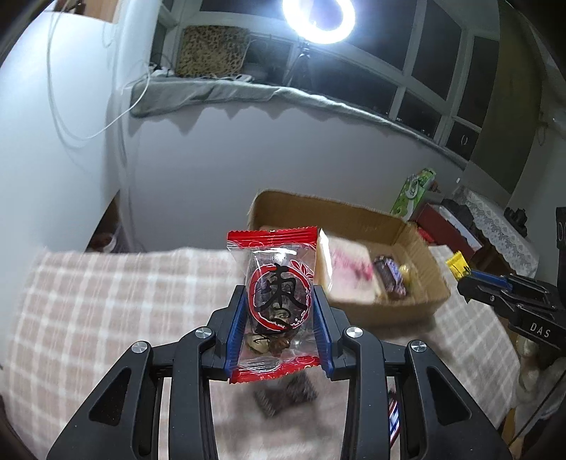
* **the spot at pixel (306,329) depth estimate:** 0.105 m
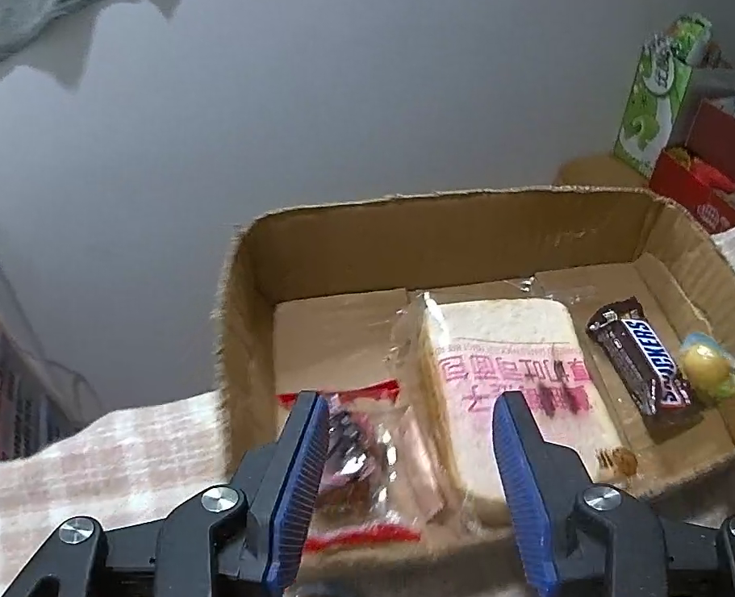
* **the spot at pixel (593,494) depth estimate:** 0.076 m
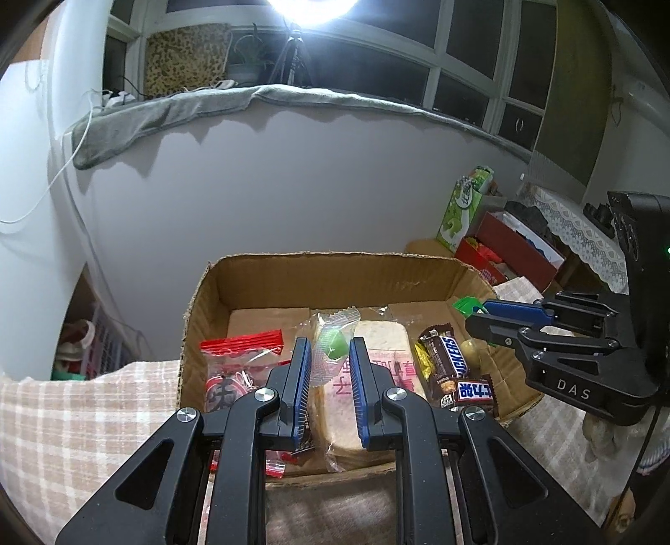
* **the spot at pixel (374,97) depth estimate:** 1.126 m
